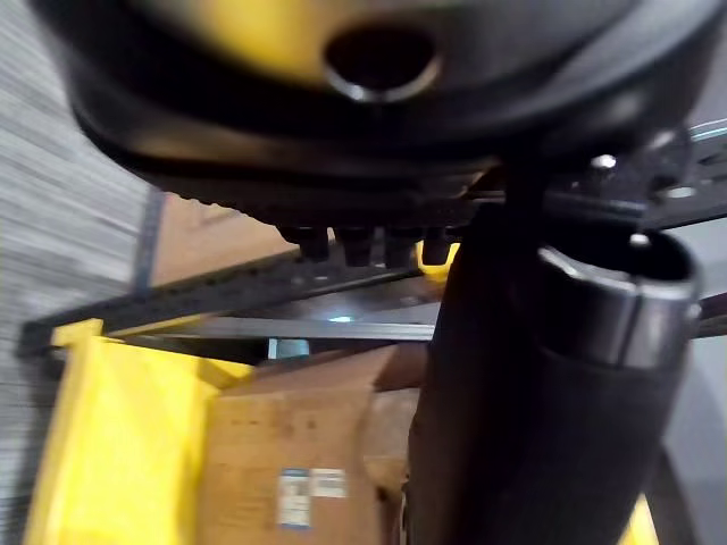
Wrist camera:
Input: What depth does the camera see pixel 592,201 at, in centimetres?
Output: Maybe 4.9 cm.
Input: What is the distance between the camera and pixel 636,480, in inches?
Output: Close to 1.8 in.
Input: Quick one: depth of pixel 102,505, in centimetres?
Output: Around 40.7 cm.
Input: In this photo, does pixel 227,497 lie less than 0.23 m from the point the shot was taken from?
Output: no
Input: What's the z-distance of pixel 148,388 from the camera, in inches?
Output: Somewhere near 18.7 in.
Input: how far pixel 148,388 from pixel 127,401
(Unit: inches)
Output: The distance is about 1.1 in.
